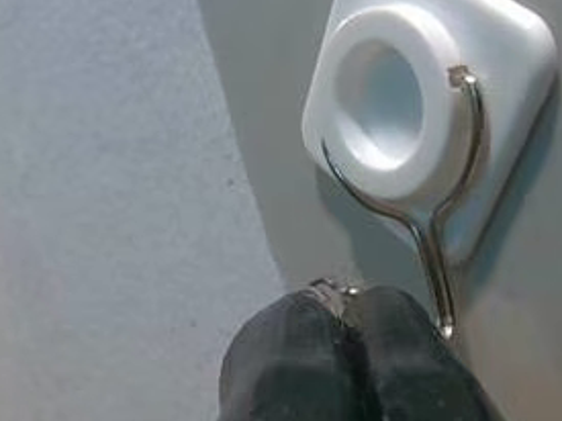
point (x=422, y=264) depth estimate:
123 millimeters
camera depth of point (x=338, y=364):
72 millimeters
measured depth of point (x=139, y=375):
236 millimeters
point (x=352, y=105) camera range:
124 millimeters
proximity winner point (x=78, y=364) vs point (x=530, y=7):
point (x=530, y=7)
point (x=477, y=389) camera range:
74 millimeters
